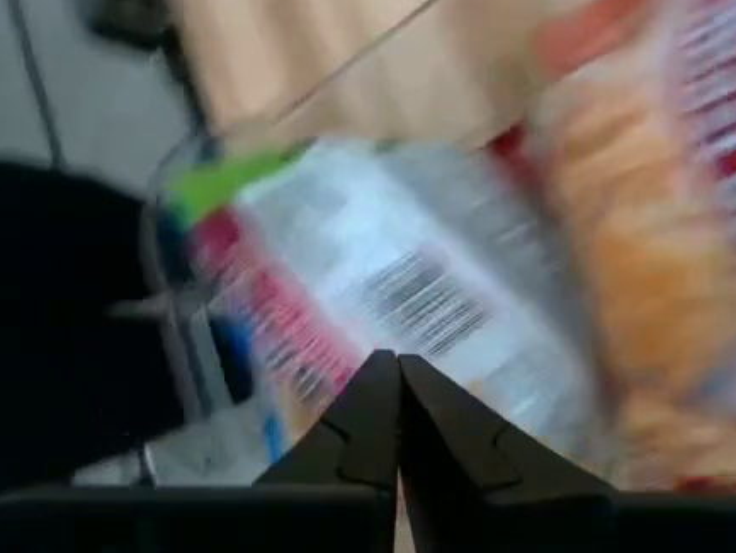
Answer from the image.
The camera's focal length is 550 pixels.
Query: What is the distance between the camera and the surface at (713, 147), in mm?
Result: About 112 mm.
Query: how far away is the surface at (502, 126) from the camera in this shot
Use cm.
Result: About 22.8 cm.
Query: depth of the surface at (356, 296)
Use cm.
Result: About 16.8 cm.
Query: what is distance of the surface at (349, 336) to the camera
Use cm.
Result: About 16.2 cm.
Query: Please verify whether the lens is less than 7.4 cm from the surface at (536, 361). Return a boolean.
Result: False
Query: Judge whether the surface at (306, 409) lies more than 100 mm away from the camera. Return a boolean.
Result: True
